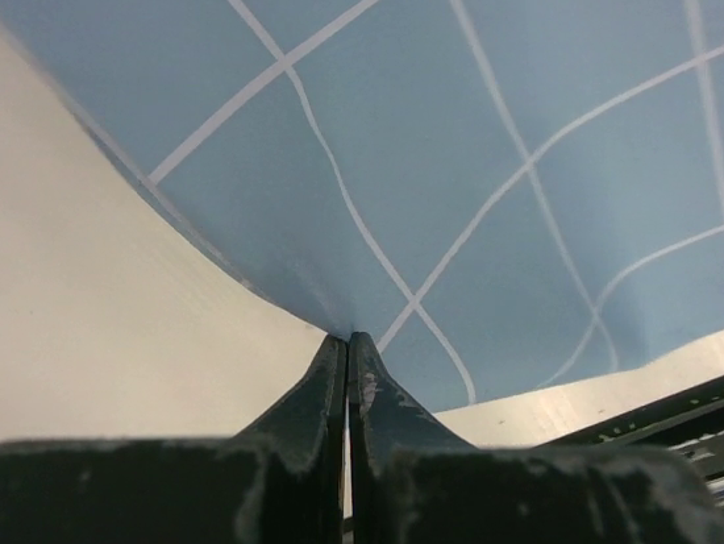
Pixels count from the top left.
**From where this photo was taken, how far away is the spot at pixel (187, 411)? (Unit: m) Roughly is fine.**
0.32

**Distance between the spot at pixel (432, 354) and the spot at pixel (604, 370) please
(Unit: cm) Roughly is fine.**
11

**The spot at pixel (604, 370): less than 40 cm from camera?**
yep

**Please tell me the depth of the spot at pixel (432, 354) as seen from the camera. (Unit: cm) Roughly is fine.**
26

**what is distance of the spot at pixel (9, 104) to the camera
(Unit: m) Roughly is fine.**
0.22

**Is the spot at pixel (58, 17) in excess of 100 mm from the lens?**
yep

